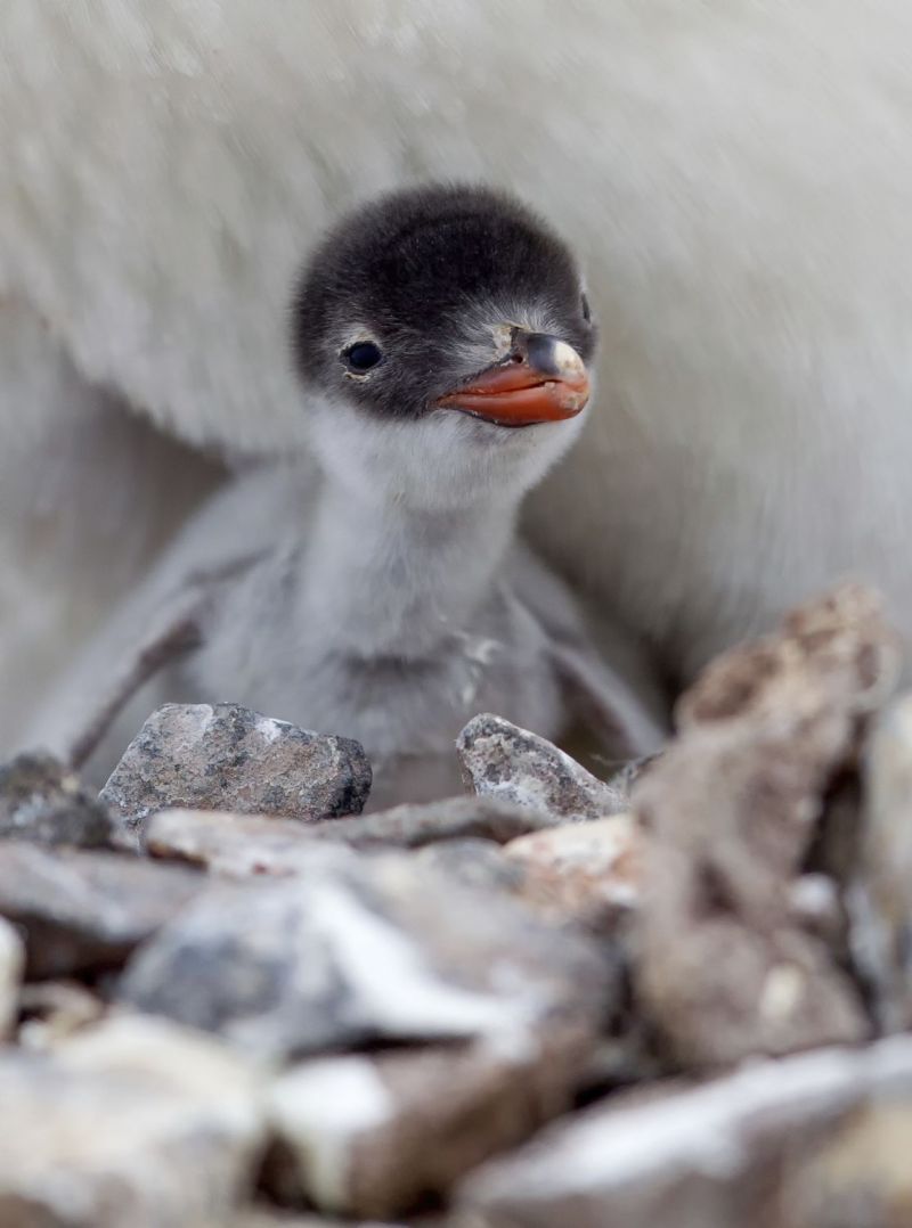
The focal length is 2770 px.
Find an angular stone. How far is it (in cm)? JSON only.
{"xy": [366, 963], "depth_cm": 40.0}
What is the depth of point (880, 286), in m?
0.577
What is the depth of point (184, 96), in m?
0.576
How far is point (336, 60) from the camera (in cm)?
56.4
